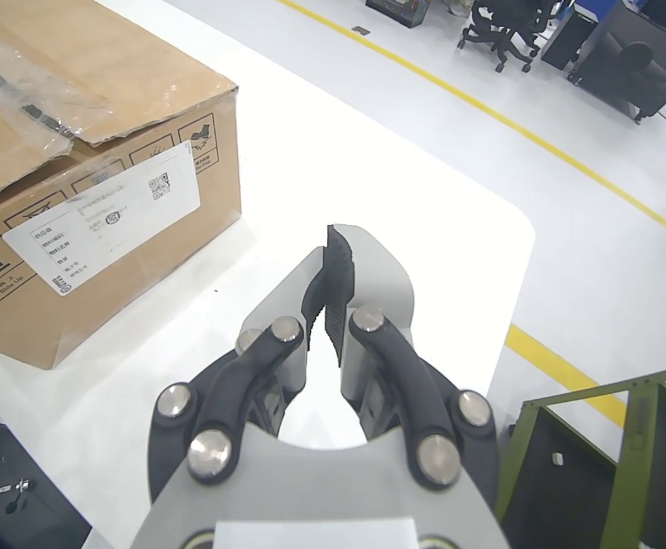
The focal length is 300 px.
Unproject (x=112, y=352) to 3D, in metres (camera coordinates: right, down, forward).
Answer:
(-0.198, 0.071, 0.271)

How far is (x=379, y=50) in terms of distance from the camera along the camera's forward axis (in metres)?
1.990

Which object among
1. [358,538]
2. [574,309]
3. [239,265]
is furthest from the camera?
[574,309]

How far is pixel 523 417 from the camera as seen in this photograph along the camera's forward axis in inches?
34.08

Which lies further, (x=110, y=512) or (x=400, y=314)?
(x=110, y=512)

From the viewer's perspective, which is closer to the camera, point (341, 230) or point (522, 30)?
point (341, 230)

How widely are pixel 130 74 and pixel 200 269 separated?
184mm

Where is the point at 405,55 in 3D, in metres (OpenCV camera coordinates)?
(0.512, -1.557, 2.036)

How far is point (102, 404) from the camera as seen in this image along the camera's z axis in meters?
0.253

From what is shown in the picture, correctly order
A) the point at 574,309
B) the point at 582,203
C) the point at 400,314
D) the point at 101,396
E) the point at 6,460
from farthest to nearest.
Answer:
the point at 582,203, the point at 574,309, the point at 6,460, the point at 101,396, the point at 400,314

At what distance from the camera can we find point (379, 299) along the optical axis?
10.0 centimetres

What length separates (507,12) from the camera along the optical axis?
7.151ft

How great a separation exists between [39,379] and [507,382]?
3.916 ft

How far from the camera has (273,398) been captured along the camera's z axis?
86mm

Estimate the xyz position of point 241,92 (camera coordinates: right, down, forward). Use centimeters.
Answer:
(-15.4, -30.0, 48.0)

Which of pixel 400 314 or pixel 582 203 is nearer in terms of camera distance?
pixel 400 314

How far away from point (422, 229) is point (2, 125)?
1.346ft

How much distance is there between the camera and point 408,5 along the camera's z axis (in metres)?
2.241

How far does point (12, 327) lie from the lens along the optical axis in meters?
0.195

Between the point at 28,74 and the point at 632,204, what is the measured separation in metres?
2.637

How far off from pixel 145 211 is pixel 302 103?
0.366m

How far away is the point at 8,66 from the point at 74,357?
0.768 ft

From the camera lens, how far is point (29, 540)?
0.447 m
